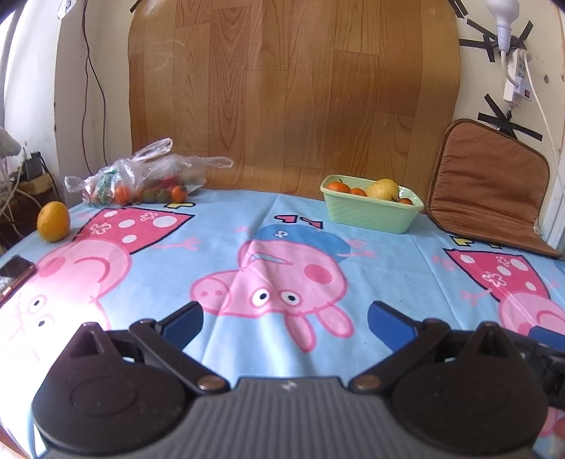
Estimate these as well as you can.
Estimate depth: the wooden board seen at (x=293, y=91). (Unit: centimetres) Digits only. 46.7
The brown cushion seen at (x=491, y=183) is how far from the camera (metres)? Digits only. 0.471
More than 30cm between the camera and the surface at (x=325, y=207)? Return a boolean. true
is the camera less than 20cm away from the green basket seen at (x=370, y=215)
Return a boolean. false
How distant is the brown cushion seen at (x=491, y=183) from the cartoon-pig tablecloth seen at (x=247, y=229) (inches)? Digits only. 21.8
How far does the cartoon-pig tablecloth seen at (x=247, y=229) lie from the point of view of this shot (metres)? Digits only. 0.360
